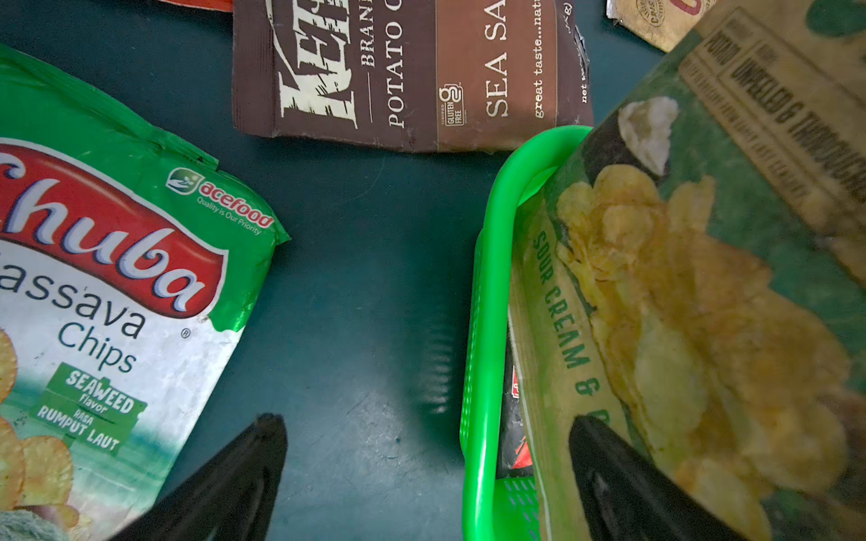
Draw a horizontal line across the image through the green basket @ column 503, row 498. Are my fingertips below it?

no

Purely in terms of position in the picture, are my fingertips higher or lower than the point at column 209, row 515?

higher

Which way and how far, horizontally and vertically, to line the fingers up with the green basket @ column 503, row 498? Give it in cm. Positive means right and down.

[5.3, 14.8]

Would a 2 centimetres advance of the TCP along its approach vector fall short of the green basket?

yes

